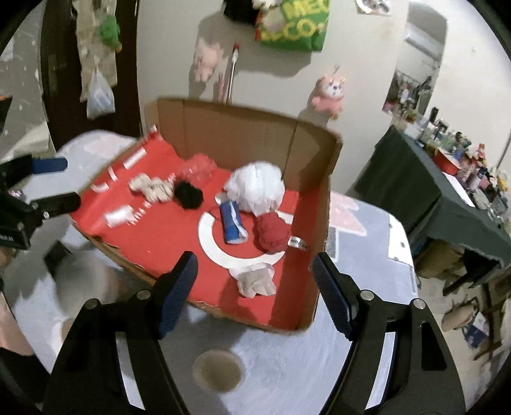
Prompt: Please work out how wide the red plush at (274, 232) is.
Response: Around 4.6 cm across.

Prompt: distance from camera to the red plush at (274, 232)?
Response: The red plush at (274, 232) sits about 25.8 cm away.

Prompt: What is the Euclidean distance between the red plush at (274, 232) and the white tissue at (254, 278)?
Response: Best guess: 6.8 cm.

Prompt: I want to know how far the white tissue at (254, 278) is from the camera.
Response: About 22.0 cm from the camera.

